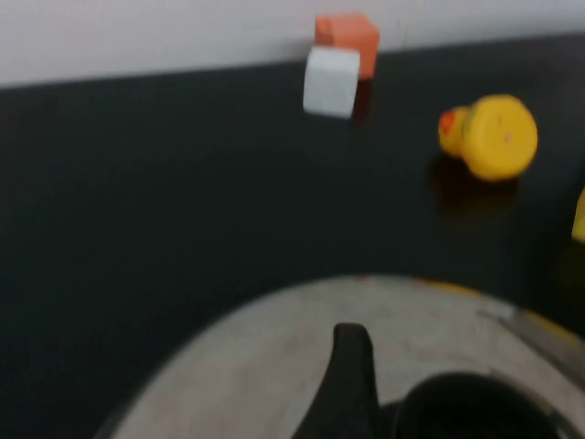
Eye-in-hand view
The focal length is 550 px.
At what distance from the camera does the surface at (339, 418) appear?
7.6 centimeters

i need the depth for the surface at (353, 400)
8.0 centimeters

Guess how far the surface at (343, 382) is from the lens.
8.6 centimeters

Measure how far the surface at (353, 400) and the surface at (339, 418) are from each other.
0.5 centimeters

